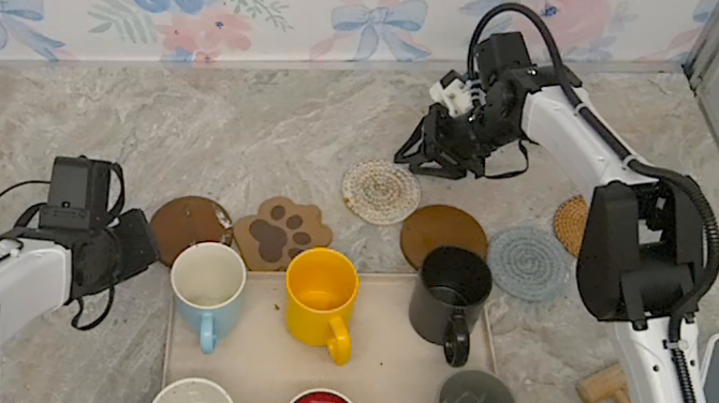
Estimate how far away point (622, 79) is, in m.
1.221
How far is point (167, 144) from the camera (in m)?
1.140
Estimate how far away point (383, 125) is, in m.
1.161
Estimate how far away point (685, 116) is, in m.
1.177
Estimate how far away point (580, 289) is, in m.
0.764
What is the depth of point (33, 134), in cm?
114.8
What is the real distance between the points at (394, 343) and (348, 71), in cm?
45.4
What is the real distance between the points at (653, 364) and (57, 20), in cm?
91.4
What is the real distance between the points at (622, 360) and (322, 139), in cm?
53.2
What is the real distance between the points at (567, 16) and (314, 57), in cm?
38.3
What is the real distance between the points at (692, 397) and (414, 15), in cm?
67.1
